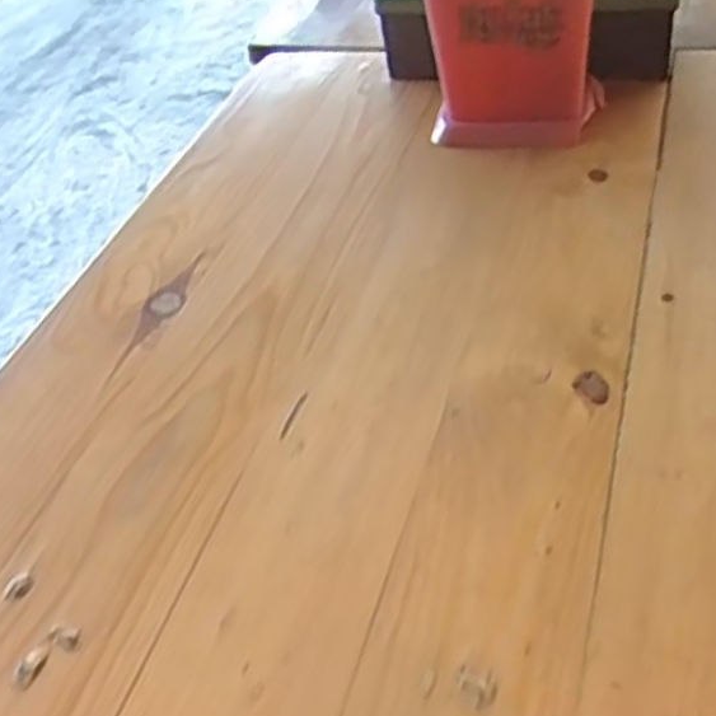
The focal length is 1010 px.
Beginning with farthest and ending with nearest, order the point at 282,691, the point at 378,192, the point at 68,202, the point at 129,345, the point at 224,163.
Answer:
the point at 68,202 > the point at 224,163 > the point at 378,192 > the point at 129,345 > the point at 282,691

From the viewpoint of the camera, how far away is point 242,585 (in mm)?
451

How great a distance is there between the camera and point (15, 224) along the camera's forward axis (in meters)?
2.412

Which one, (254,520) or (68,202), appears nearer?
(254,520)

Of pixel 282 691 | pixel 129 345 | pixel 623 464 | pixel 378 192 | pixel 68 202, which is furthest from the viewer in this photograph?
pixel 68 202

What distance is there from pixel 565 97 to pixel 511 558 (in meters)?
0.392

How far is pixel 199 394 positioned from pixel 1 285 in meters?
1.730

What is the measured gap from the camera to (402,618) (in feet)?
1.396

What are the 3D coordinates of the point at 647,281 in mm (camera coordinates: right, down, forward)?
(167, -44, 575)

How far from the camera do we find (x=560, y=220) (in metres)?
0.641

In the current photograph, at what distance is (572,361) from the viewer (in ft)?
1.760

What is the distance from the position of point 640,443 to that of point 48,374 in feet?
1.110

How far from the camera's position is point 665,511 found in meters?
0.447

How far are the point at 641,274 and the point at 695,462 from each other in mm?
154

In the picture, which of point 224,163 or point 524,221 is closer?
point 524,221

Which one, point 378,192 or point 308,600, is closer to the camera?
point 308,600

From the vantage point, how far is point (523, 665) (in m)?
0.400

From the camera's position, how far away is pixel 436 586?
435mm

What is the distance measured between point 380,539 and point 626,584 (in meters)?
0.109

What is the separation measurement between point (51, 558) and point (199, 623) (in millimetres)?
90

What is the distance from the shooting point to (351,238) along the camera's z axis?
646 millimetres

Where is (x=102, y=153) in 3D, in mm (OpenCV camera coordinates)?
(-680, -545, 2686)

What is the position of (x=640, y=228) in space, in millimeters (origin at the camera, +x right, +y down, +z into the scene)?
(177, -82, 626)
